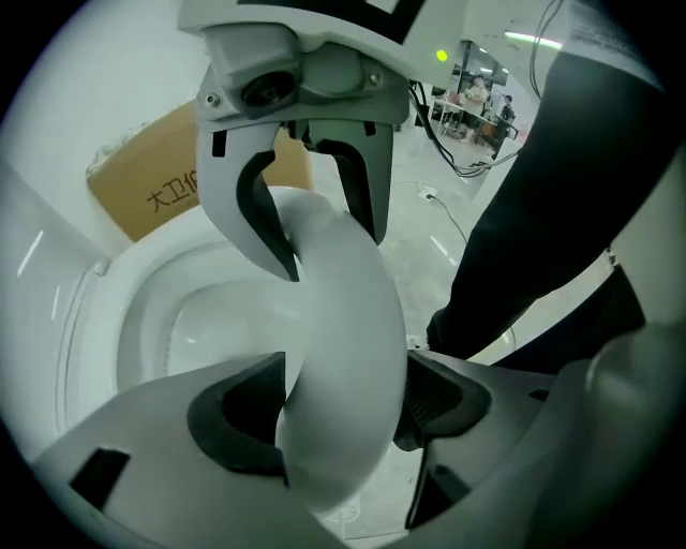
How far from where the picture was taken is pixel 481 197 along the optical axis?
99.2 centimetres

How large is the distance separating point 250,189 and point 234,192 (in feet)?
0.041

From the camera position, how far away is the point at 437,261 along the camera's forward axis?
707 mm

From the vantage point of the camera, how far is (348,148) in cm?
7.2

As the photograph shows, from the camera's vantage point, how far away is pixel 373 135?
68 mm

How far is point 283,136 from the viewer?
0.405 m

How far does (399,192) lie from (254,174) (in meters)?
1.140

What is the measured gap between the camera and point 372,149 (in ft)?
0.240

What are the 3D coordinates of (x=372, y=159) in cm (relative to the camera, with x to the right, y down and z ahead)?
(1.6, -6.2, 7.7)

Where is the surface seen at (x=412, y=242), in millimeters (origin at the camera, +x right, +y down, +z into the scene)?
(338, -146, 762)

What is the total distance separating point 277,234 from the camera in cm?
10.4

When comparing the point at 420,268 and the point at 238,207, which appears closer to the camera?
the point at 238,207

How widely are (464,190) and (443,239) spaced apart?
0.782 meters

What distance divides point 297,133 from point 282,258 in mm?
77

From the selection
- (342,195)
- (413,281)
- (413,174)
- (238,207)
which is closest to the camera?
(238,207)

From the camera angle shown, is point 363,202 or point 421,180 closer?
point 363,202

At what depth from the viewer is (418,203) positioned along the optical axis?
94.4 cm
